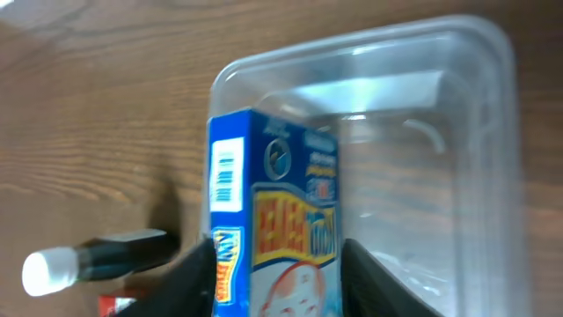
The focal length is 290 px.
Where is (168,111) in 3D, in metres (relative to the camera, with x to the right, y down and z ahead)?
(-0.121, -0.050, 0.312)

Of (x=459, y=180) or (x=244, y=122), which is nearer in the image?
(x=244, y=122)

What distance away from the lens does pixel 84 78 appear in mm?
396

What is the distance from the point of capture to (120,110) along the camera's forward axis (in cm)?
35.0

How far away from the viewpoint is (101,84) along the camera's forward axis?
1.232 ft

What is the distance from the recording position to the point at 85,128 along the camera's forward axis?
381 millimetres

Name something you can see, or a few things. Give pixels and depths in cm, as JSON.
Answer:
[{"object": "blue box", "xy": [281, 194], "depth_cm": 15.4}, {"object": "tray", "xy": [476, 105], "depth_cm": 18.3}]

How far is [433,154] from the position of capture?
0.626ft

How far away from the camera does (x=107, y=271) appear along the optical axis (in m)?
0.223

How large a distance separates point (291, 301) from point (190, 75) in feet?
0.797

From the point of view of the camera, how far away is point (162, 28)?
0.330 metres

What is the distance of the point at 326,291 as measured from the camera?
0.190 metres

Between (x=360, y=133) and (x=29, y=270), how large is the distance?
0.254 m

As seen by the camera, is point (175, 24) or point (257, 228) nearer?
point (257, 228)

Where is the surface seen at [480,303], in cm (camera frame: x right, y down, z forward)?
(12.3, 8.9, 17.2)

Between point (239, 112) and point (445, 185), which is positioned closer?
point (239, 112)

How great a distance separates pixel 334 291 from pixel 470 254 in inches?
3.53

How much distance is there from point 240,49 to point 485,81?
0.661 feet
